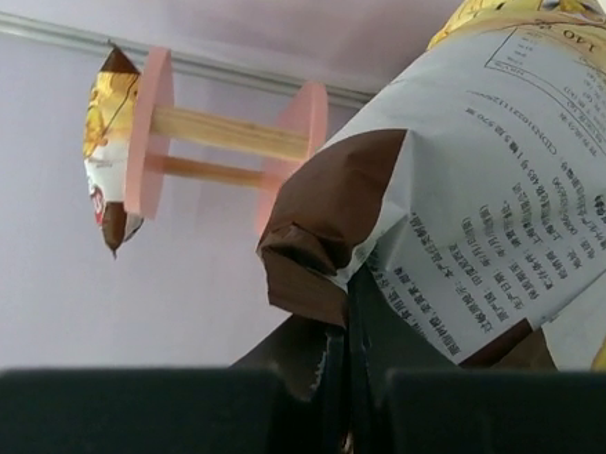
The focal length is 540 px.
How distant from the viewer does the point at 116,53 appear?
27.88 inches

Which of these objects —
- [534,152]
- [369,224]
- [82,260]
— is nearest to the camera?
[369,224]

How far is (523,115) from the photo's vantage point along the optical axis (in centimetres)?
13.7

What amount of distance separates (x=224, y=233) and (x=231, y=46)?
33.3 centimetres

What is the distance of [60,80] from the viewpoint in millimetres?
949

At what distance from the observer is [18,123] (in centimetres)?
93.8

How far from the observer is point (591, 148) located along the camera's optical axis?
14.2cm

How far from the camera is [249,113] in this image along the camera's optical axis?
1013 mm

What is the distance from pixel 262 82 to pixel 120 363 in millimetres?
557

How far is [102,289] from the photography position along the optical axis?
969 mm

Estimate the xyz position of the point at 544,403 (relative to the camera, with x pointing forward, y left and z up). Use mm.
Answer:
(31, -14, -11)

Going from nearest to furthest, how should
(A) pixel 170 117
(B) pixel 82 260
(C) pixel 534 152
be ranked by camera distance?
(C) pixel 534 152
(A) pixel 170 117
(B) pixel 82 260

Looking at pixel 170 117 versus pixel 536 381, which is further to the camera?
pixel 170 117

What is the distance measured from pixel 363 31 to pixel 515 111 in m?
0.659

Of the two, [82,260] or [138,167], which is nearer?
[138,167]

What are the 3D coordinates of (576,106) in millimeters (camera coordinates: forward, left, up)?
(144, -77, 34)

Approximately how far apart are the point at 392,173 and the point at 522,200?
0.120ft

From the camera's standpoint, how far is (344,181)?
118mm

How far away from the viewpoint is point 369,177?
11.9 cm

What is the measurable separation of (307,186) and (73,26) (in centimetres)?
93.7

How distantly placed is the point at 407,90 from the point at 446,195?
35 mm

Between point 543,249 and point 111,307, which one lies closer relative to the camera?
point 543,249

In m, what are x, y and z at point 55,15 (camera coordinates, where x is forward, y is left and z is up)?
(0.875, 0.391, 0.337)
